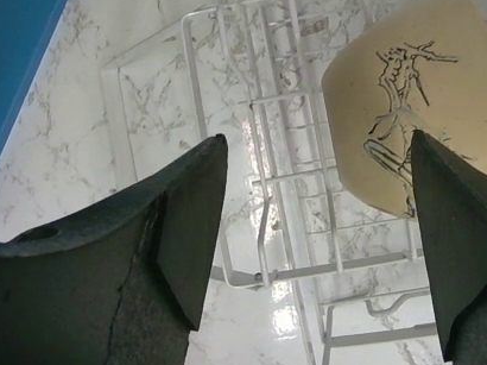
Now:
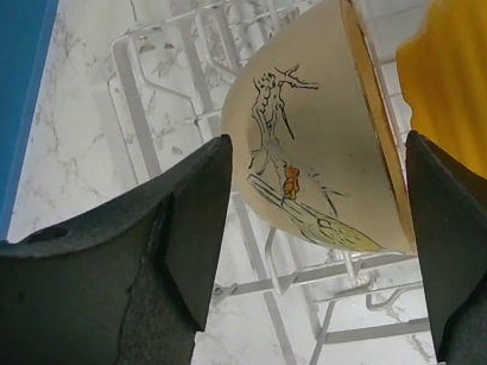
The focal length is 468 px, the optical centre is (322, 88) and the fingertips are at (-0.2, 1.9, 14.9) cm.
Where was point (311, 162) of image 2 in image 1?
[444, 127]
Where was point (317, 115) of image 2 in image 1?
[455, 85]
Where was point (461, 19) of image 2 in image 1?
out of view
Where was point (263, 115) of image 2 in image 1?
[393, 84]
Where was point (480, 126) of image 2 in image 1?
out of view
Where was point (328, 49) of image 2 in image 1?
[465, 28]
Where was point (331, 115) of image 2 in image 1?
[471, 85]
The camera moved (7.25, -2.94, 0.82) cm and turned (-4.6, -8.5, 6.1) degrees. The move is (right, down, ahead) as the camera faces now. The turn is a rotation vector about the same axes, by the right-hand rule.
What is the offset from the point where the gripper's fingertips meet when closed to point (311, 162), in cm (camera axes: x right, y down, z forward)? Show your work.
Same point in image 1: (444, 127)
Lens distortion: small
With the camera's turn undone = (444, 127) rotated by (4.6, 8.5, -6.1) degrees = (523, 73)
Parallax in x = 523 - 311 = 212 px
Pixels from centre = 523 - 322 = 201 px
Depth = (focal length · move right - pixels from centre · move ahead) / parallax = (468 · 7.25 - 201 · 0.82) / 212 = (3393 - 164.82) / 212 = 3228.18 / 212 = 15.2 cm
Right of the camera = (x - centre x) · depth / focal length = (311 - 322) · 15.2 / 468 = -0.4 cm
Down from the camera = (y - centre y) · depth / focal length = (162 - 88) · 15.2 / 468 = 2.4 cm
Offset = (right, down, depth) - fingertips = (-0.4, 2.4, 15.2) - (-0.2, 1.9, 14.9) = (-0.2, 0.5, 0.3) cm
Between the fingers? yes
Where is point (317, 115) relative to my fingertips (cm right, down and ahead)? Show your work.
Same point in image 1: (455, 85)
Lens distortion: small
With the camera's turn undone = (455, 85) rotated by (4.6, 8.5, -6.1) degrees = (532, 27)
Parallax in x = 532 - 317 = 215 px
Pixels from centre = 532 - 322 = 210 px
Depth = (focal length · move right - pixels from centre · move ahead) / parallax = (468 · 7.25 - 210 · 0.82) / 215 = (3393 - 172.2) / 215 = 3220.8 / 215 = 15.0 cm
Right of the camera = (x - centre x) · depth / focal length = (317 - 322) · 15.0 / 468 = -0.2 cm
Down from the camera = (y - centre y) · depth / focal length = (115 - 88) · 15.0 / 468 = 0.9 cm
Offset = (right, down, depth) - fingertips = (-0.2, 0.9, 15.0) - (-0.2, 1.9, 14.9) = (0.0, -1.0, 0.1) cm
Between the fingers? maybe
